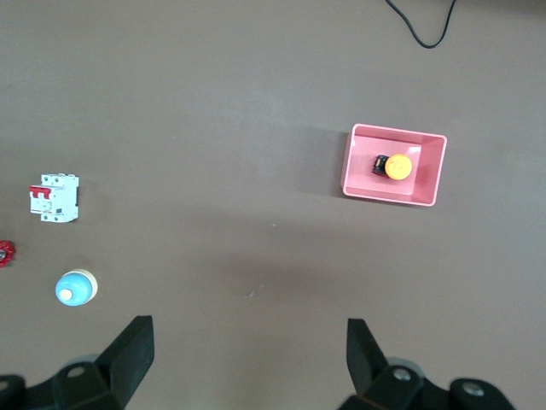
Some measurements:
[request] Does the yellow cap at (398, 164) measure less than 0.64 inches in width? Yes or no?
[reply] No.
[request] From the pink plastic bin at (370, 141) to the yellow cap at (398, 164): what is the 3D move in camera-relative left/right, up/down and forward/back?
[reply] 0.8 inches right, 1.9 inches down, 2.9 inches back.
